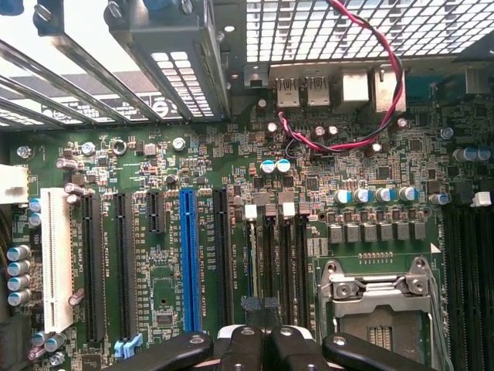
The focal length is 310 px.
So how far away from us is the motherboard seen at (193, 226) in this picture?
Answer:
About 186 millimetres.
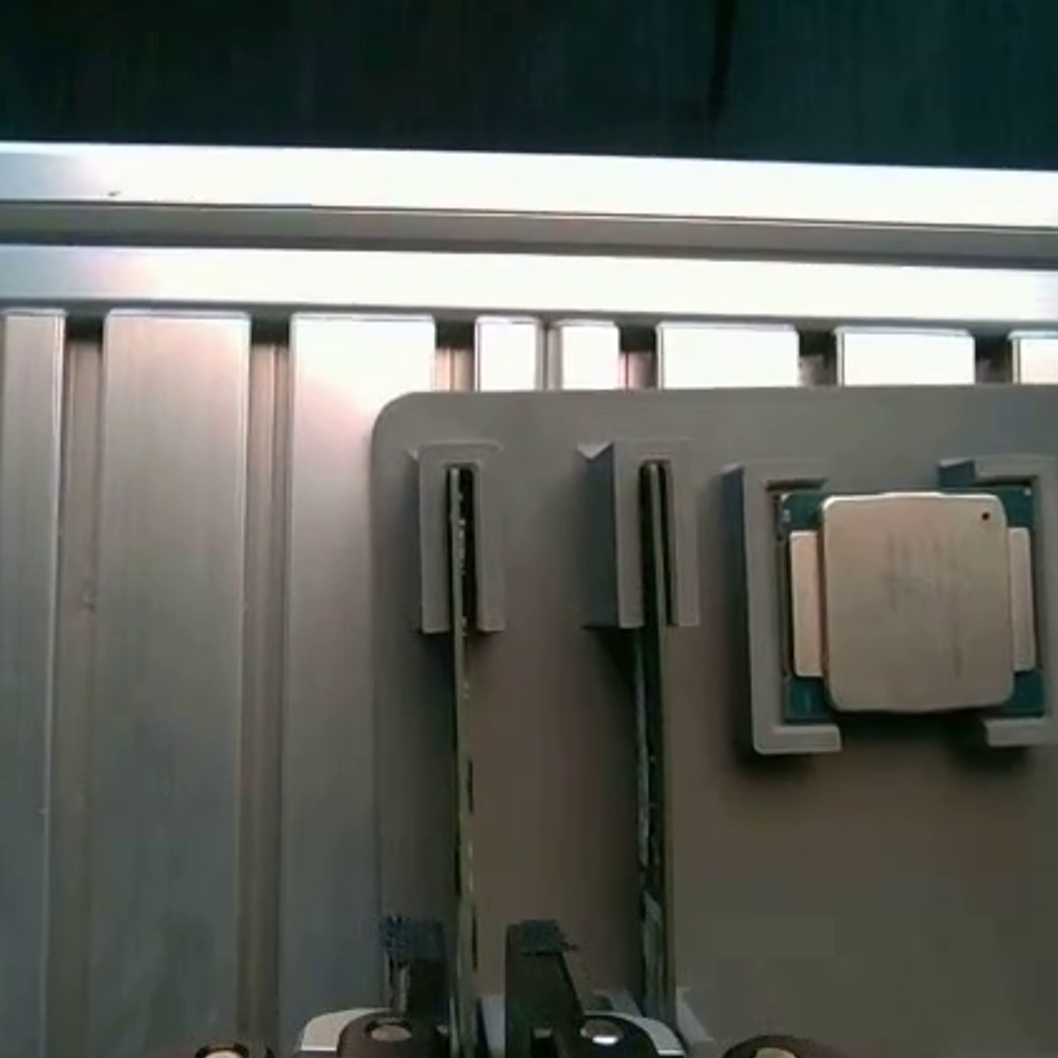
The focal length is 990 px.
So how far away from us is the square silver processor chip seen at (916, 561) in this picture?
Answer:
About 193 millimetres.
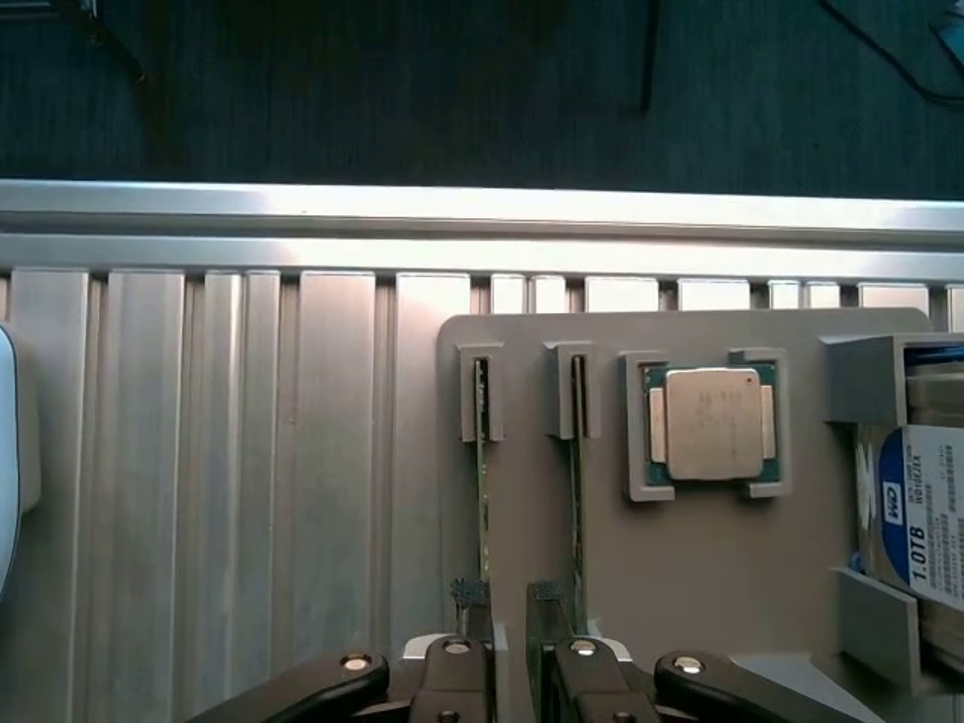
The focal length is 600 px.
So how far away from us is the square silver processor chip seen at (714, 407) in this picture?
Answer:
About 229 millimetres.
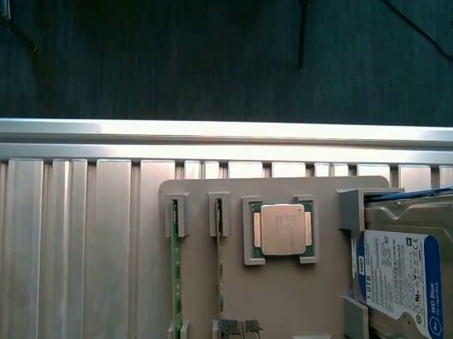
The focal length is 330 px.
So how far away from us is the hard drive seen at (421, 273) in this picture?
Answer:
About 190 millimetres.
